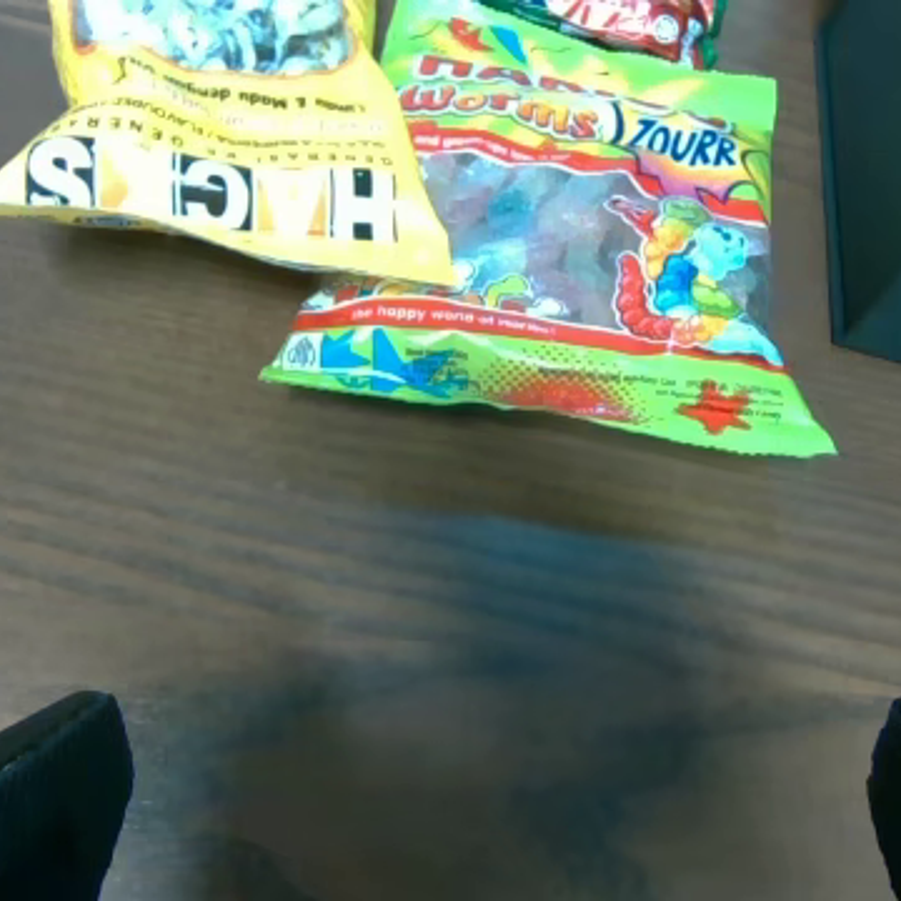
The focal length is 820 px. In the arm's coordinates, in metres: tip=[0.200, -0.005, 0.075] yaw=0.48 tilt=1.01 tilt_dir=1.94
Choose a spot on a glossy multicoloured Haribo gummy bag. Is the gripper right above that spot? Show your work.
Glossy multicoloured Haribo gummy bag: pixel (596, 151)
Where the gripper would land: (413, 827)
Offset right in the image ≈ 0.043 m
Offset up in the image ≈ 0.192 m
Image right, in the arm's axes = (cos(yaw), sin(yaw)) = (cos(0.48), sin(0.48)) = (0.887, 0.462)
Image up, in the arm's axes = (-sin(yaw), cos(yaw)) = (-0.462, 0.887)
Move = offset right × image right + offset up × image up = 0.043 × (0.887, 0.462) + 0.192 × (-0.462, 0.887) = (-0.051, 0.190) m
Goal = tip + move = (0.200, -0.005) + (-0.051, 0.190) = (0.149, 0.185) m
Distance to move = √((-0.051)² + 0.190²) = 0.197 m
Lined up (within 0.02 m)? 0.197 ≥ 0.02, so no
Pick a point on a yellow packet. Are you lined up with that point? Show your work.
Yellow packet: pixel (229, 141)
Where the gripper would land: (413, 827)
Offset right in the image ≈ -0.061 m
Offset up in the image ≈ 0.157 m
Image right, in the arm's axes = (cos(yaw), sin(yaw)) = (cos(0.48), sin(0.48)) = (0.887, 0.462)
Image up, in the arm's axes = (-sin(yaw), cos(yaw)) = (-0.462, 0.887)
Move = offset right × image right + offset up × image up = -0.061 × (0.887, 0.462) + 0.157 × (-0.462, 0.887) = (-0.127, 0.111) m
Goal = tip + move = (0.200, -0.005) + (-0.127, 0.111) = (0.073, 0.106) m
Distance to move = √((-0.127)² + 0.111²) = 0.169 m
Lined up (within 0.02 m)? 0.169 ≥ 0.02, so no
